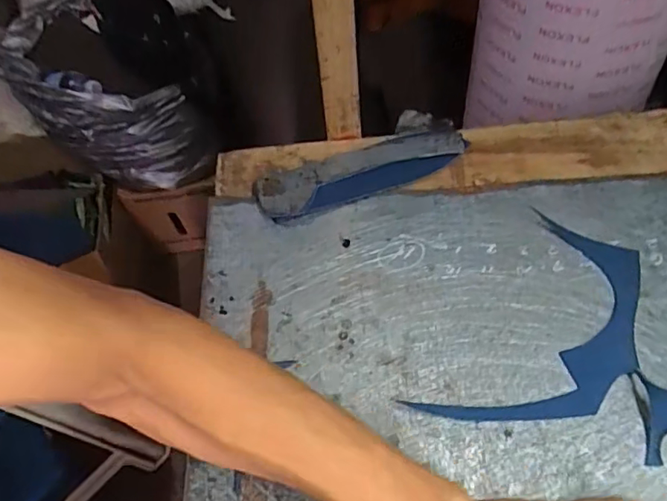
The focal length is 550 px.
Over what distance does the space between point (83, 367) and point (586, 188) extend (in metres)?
0.480

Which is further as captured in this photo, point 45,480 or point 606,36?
point 45,480

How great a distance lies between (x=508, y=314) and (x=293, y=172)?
254mm

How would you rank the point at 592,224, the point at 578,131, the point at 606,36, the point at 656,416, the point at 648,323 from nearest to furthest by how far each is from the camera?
1. the point at 656,416
2. the point at 648,323
3. the point at 592,224
4. the point at 578,131
5. the point at 606,36

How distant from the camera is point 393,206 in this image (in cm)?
55.1

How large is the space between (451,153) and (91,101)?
2.960 ft

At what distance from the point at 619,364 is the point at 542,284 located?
0.090 metres

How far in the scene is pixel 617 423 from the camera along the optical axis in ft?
1.397

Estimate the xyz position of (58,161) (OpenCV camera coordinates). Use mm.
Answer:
(-748, -242, 1501)

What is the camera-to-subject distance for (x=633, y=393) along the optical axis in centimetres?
44.0

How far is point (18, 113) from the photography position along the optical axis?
1458mm

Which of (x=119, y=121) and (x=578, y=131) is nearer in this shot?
(x=578, y=131)

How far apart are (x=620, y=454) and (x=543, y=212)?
225 mm

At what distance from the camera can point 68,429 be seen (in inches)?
42.75

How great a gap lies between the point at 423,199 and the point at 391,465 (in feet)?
0.968

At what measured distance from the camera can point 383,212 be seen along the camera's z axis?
54.9cm

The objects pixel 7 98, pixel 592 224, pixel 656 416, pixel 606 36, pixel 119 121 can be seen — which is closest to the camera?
pixel 656 416

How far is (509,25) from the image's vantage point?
2.717 ft

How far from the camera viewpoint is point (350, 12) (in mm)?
540

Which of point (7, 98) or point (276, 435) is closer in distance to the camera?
point (276, 435)

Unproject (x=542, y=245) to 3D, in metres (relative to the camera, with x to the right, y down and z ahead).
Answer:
(0.196, -0.005, 0.519)

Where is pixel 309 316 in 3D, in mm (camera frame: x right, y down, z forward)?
(-22, 59, 492)

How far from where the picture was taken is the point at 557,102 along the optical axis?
0.870 m
